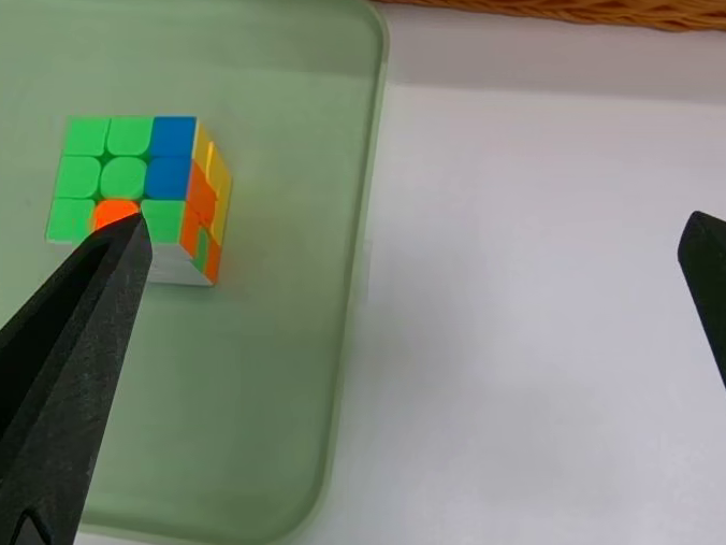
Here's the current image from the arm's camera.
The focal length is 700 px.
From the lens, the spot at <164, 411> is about 0.30 m away.
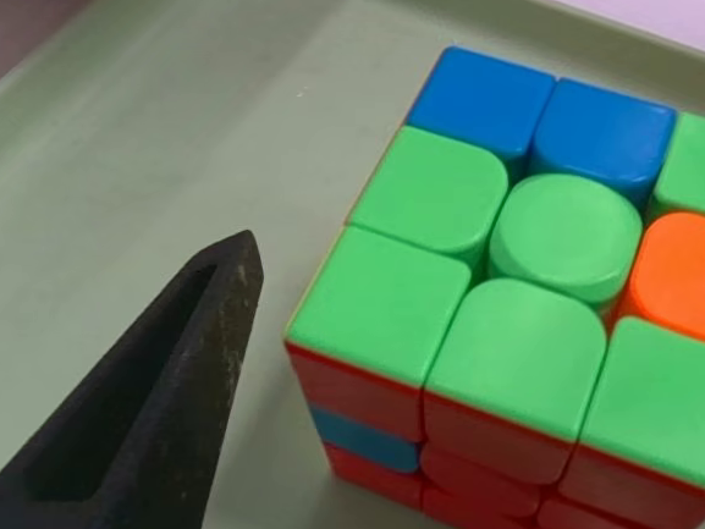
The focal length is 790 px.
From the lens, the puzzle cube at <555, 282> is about 0.10 m away.
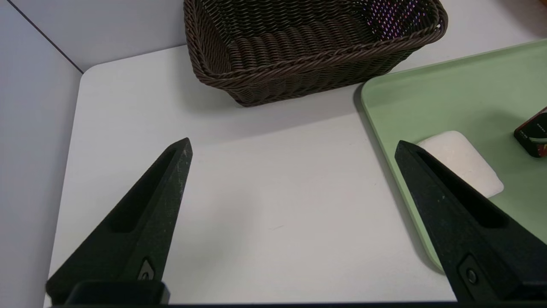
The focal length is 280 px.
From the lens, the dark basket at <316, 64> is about 0.30 m away.
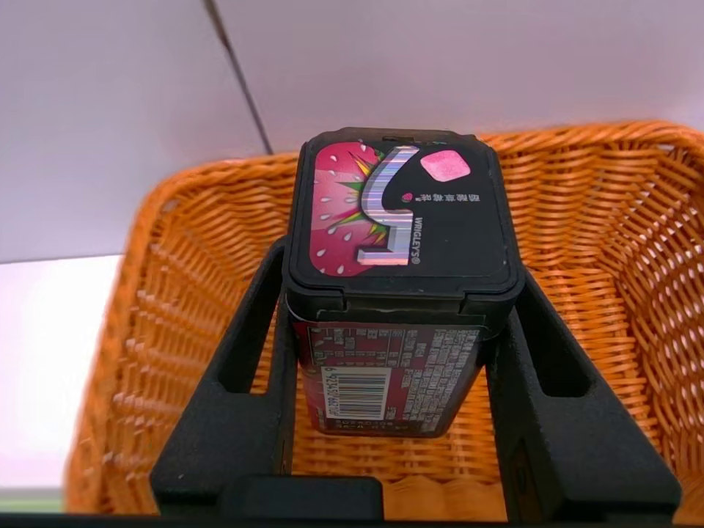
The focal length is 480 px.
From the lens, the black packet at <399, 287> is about 0.08 m away.
